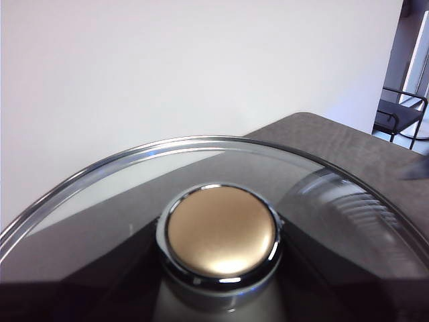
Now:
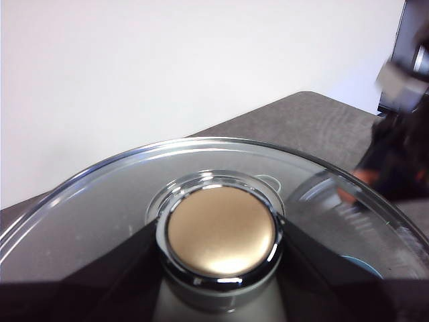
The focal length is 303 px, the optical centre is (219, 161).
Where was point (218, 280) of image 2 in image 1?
moved
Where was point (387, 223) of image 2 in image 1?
moved
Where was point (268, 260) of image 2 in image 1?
moved
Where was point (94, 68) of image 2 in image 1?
[74, 95]
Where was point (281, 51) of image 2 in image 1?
[278, 72]
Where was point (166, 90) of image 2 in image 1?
[155, 116]
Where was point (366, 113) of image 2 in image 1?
[367, 135]
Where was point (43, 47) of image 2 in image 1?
[14, 73]
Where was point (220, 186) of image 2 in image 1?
moved
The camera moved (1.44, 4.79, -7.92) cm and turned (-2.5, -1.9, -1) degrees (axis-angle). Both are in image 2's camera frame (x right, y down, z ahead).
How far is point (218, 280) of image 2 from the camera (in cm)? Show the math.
In image 1: it moved, so can't triangulate
Depth by eye ≈ 8.2 cm
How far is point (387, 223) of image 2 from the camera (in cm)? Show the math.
In image 1: it moved, so can't triangulate
Depth by eye ≈ 15.3 cm
